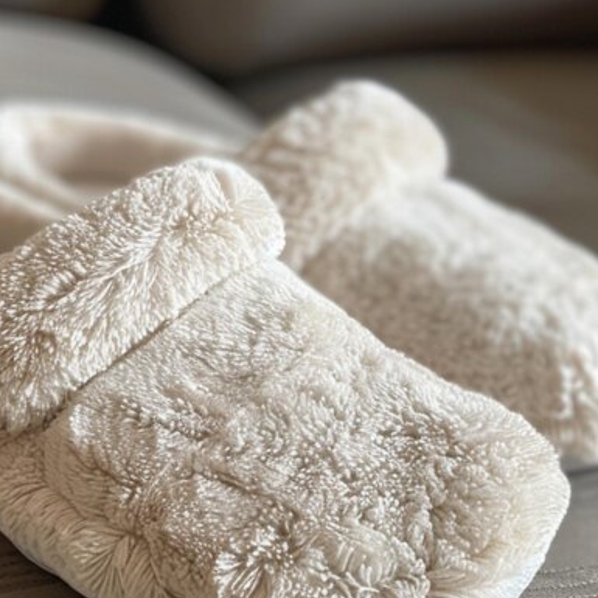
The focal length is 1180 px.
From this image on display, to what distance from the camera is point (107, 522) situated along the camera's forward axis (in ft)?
1.40

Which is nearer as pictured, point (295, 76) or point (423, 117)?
point (423, 117)

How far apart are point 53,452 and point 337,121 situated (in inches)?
10.0

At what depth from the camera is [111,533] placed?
0.43 m

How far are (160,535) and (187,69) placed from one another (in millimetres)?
793

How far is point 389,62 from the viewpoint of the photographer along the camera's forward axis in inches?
46.0

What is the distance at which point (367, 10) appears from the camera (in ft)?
3.74

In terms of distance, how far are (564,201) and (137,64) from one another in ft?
1.26

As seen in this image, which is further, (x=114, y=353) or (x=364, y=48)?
(x=364, y=48)

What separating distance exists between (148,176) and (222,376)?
94mm

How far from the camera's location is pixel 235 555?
1.33 feet

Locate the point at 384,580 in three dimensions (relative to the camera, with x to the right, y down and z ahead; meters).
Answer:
(0.03, 0.10, 0.40)

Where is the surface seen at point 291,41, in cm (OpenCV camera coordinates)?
(-1, -25, 113)

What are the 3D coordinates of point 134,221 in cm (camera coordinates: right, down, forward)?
(-7, -3, 47)

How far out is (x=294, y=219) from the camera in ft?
1.92

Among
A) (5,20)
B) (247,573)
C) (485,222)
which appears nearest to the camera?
(247,573)

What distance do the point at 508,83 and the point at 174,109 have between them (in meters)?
0.35

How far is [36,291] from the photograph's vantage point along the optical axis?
0.45m

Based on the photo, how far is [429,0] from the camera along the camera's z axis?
1.15 metres

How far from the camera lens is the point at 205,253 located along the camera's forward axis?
1.54ft

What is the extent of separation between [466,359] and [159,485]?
19 centimetres

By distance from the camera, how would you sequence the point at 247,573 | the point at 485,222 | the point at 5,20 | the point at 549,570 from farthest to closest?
the point at 5,20
the point at 485,222
the point at 549,570
the point at 247,573
